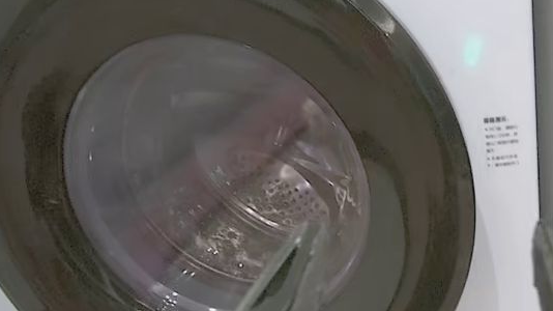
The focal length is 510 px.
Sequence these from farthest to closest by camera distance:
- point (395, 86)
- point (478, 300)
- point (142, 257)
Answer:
point (142, 257), point (478, 300), point (395, 86)

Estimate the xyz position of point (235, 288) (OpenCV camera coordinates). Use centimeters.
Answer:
(-4.2, 14.5, 58.5)

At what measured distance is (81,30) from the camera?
0.492 meters

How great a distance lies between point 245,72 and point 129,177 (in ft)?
0.578

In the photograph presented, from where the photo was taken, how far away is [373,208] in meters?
0.463

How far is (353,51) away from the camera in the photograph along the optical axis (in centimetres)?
41.4

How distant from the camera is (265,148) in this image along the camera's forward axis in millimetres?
519

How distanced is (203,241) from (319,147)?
176 millimetres

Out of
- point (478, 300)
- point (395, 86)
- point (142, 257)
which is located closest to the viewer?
point (395, 86)

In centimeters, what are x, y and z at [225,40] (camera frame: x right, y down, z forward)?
(-4.2, -9.8, 46.4)

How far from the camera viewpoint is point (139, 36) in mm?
486

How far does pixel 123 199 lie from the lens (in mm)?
584

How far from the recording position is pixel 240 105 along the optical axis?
0.507m

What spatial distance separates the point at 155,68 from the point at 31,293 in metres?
0.274

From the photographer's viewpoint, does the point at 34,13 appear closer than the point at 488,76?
No

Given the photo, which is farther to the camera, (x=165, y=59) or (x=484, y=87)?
(x=165, y=59)

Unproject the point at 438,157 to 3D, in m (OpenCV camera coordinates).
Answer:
(0.133, 0.002, 0.411)

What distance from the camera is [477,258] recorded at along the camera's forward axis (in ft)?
1.524

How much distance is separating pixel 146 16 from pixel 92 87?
0.098m

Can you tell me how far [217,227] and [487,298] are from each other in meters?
0.290

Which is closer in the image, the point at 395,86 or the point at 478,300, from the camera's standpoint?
the point at 395,86

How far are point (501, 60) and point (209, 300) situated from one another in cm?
39.8

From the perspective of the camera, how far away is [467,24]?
406mm
